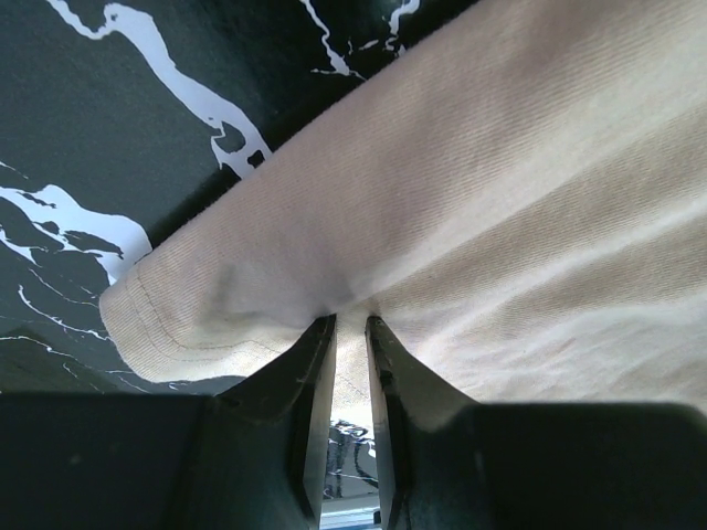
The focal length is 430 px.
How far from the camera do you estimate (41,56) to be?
0.270 ft

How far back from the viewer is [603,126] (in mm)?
87

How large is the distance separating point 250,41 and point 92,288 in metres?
0.10

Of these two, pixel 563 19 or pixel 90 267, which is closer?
pixel 563 19

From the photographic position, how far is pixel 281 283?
0.12 meters

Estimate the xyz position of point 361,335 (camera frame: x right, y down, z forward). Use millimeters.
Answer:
(2, 22, 146)

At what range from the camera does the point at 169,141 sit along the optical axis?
9.7 cm

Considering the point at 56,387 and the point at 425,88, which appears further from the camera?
the point at 56,387

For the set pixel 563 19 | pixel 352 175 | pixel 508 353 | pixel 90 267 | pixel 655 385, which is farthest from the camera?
pixel 655 385

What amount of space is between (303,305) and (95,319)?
0.08 meters

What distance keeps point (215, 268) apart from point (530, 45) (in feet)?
0.29

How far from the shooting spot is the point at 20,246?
0.12 m

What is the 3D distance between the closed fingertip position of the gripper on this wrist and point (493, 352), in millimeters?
54

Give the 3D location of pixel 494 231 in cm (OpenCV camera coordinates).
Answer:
(3.7, -1.0, 11.3)

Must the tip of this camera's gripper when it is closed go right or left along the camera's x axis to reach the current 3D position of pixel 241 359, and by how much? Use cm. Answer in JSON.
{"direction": "left", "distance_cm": 3.7}

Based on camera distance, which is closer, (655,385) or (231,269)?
(231,269)

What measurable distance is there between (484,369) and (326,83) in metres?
0.13

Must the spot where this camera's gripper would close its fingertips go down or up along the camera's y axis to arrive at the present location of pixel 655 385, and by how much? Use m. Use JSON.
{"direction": "down", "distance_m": 0.031}

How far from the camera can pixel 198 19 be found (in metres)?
0.08

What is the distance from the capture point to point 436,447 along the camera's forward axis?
0.05 meters

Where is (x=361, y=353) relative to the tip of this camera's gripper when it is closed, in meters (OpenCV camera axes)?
(0.004, 0.011, 0.006)

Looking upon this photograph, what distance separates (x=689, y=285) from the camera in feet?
0.42

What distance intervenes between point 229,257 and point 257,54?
0.165 ft

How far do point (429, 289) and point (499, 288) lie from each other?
0.068 ft

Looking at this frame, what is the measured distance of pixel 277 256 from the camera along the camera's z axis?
111 mm

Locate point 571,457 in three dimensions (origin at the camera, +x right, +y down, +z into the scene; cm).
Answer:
(1.6, 1.4, 3.2)

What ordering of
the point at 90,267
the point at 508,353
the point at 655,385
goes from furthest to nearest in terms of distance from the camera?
the point at 655,385, the point at 508,353, the point at 90,267
